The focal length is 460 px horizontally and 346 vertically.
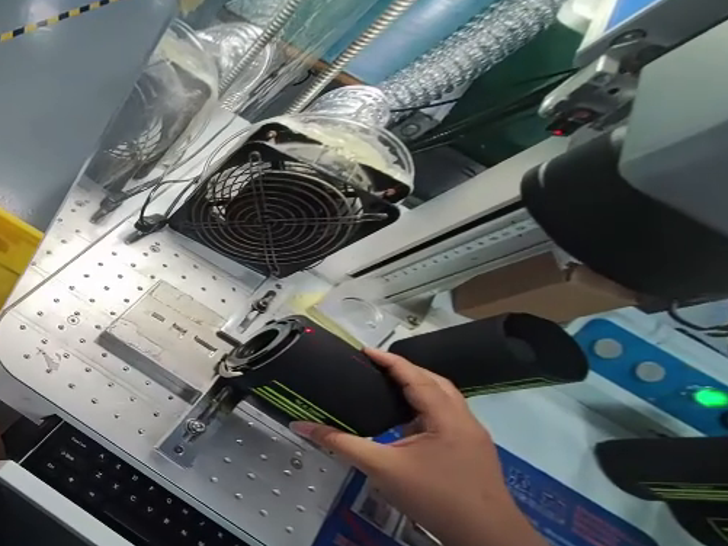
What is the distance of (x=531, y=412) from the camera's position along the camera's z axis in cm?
74.0

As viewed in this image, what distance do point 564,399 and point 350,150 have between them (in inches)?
19.21

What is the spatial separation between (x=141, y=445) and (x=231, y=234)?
0.301 metres

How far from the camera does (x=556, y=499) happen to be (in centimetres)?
67.3

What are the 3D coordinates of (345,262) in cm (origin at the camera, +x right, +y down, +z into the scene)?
(-0.9, -1.8, 67.3)

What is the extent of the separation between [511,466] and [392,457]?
12.58 inches

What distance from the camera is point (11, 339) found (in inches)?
12.72

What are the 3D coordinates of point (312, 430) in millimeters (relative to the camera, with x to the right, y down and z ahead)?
(-20, 156, 407)

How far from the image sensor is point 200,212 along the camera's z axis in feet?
1.705

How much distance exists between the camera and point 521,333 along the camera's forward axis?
2.041 ft

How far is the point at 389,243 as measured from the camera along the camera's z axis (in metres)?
0.681

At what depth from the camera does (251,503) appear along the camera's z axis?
401 mm

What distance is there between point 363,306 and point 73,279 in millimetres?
339

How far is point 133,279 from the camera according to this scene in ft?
1.481

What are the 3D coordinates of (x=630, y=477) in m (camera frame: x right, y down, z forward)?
(0.250, 0.298, 0.769)

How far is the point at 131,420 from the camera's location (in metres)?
0.364
